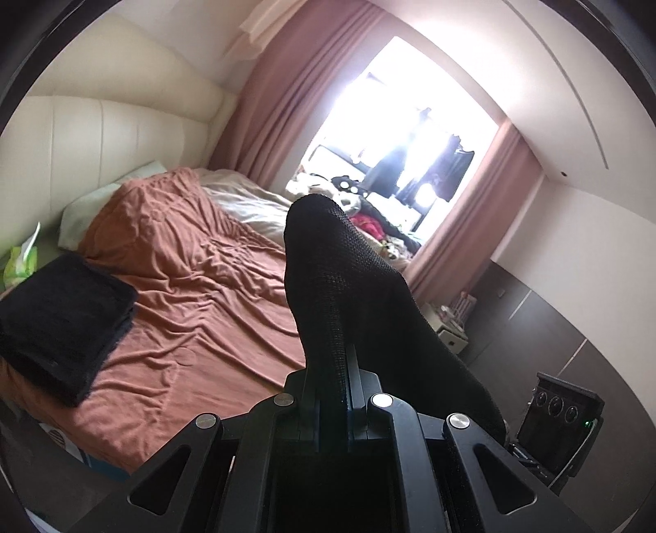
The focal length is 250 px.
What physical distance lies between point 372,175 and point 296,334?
181.2cm

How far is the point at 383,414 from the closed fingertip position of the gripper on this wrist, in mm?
62

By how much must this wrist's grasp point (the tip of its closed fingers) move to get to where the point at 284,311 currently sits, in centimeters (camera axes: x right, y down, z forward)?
(-14.9, 5.6, 69.4)

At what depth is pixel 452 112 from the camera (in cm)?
180.3

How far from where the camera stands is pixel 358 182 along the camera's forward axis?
244.0 centimetres

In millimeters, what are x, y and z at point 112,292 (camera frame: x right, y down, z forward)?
(-423, 16, 357)

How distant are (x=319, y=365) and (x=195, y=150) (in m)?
1.582

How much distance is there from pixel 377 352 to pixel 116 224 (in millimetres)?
672

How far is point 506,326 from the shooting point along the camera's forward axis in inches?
68.48

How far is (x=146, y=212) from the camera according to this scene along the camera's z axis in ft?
1.727

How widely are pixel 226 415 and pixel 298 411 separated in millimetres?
424

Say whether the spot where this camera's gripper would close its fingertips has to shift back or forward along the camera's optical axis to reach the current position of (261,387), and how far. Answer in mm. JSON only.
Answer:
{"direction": "forward", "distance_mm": 378}

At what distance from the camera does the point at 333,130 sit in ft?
6.812

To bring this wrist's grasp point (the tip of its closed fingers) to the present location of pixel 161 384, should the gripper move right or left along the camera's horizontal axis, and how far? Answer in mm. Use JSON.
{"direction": "left", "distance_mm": 310}

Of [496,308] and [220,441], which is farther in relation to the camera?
[496,308]

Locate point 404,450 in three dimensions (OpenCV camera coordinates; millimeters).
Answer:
(20, 44, 53)

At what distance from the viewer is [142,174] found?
67.3 cm

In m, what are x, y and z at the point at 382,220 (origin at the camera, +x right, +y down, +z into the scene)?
(0.470, -0.557, 2.143)

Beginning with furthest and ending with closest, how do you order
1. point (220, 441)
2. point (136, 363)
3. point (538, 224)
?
point (538, 224)
point (136, 363)
point (220, 441)

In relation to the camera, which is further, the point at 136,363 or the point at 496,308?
the point at 496,308

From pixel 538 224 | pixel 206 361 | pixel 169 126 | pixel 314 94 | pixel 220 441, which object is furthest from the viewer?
pixel 538 224

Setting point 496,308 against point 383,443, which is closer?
point 383,443

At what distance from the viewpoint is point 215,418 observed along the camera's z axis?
67 millimetres

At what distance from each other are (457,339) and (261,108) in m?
2.359

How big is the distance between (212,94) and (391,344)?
1601 millimetres

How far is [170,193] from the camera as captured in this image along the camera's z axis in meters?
0.685

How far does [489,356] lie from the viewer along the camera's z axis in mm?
1763
